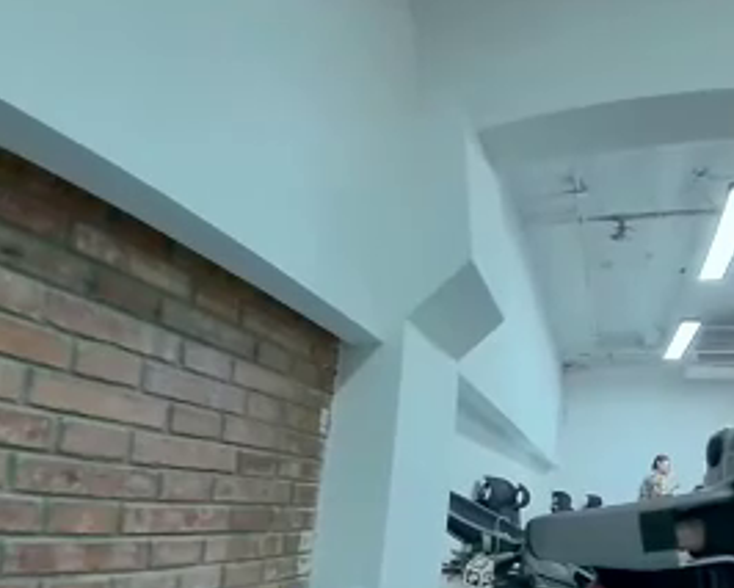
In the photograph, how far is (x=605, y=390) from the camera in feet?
16.057

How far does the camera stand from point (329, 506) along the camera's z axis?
92.0cm

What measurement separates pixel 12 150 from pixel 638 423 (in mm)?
5821

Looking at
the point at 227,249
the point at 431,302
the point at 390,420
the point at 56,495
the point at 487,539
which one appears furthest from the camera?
the point at 487,539

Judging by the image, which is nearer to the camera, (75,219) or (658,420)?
(75,219)

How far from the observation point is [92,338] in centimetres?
53.5

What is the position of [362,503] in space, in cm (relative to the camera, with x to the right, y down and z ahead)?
(0.0, 48.4, 88.8)

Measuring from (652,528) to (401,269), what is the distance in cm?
96.4

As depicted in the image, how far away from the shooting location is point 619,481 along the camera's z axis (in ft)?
14.257

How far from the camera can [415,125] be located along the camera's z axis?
4.287ft

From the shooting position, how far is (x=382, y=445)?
3.068 ft

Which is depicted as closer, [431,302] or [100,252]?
[100,252]

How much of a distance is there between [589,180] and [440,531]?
2.540 metres

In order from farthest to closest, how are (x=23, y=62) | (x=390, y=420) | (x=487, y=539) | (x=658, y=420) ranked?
(x=658, y=420), (x=487, y=539), (x=390, y=420), (x=23, y=62)

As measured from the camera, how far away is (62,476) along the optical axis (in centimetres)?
44.3

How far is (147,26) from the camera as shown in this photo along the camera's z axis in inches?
21.73

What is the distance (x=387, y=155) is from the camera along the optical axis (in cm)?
121.1

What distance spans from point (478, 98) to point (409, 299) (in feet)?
2.576

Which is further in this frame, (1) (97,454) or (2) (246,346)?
(2) (246,346)

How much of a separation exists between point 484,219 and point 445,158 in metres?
0.198

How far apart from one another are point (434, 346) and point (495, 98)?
2.741 feet

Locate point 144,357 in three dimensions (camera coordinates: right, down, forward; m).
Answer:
(-0.355, 0.090, 0.606)

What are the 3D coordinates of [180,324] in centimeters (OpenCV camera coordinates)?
(-32.1, 4.3, 68.2)
